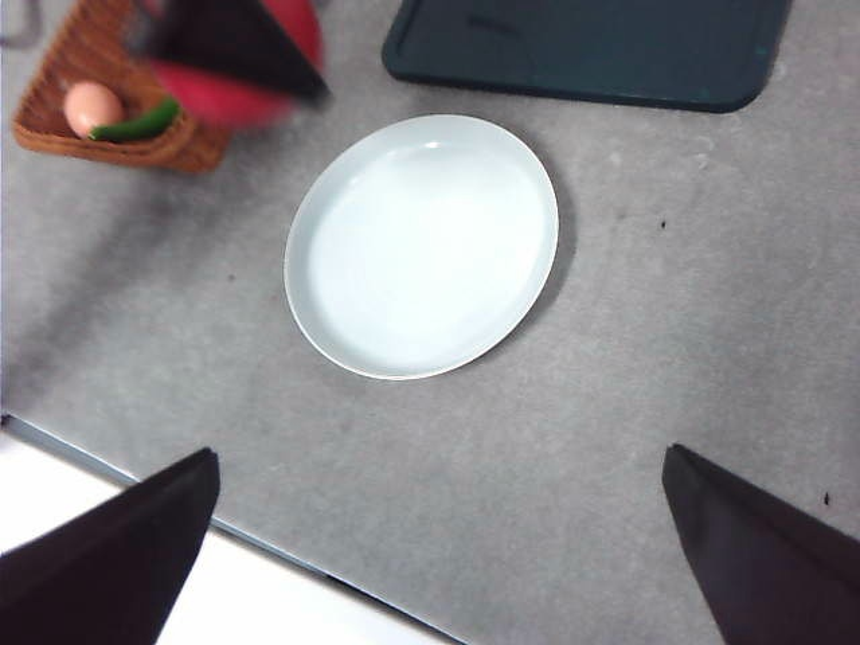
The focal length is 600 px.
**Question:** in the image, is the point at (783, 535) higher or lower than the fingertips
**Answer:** lower

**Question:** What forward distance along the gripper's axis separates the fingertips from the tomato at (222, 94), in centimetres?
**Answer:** 18.3 cm

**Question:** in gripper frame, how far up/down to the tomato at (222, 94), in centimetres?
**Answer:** 6.8 cm up

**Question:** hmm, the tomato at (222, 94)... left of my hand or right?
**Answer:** left

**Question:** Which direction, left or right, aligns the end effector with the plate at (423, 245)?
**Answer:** left

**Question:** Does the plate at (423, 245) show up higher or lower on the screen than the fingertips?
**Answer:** higher

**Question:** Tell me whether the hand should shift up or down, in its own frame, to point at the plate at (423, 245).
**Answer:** down

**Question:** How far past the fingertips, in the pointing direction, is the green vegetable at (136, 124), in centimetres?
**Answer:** 38.2 cm

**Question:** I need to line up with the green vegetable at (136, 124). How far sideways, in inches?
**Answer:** 9.1 in to the left

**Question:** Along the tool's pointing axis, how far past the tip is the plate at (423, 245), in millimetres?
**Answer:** 288 mm

